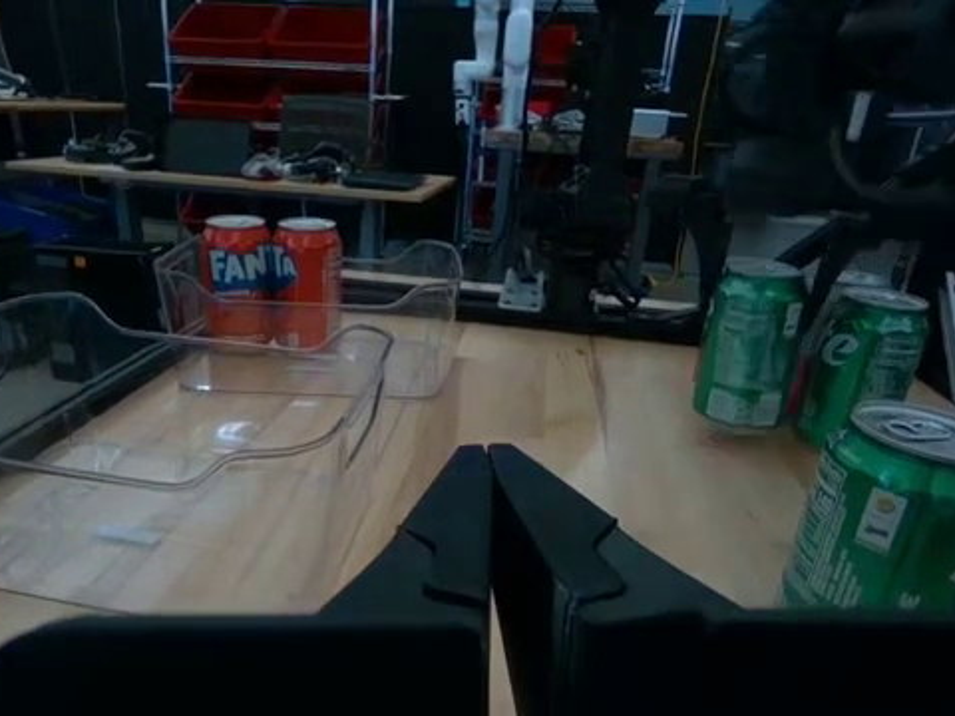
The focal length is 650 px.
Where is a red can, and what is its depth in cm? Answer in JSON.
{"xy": [307, 239], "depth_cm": 60.1}
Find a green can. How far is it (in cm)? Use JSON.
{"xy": [759, 301], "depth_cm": 46.5}
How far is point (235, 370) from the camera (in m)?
0.595
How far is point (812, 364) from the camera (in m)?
0.492
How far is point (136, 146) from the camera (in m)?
3.099
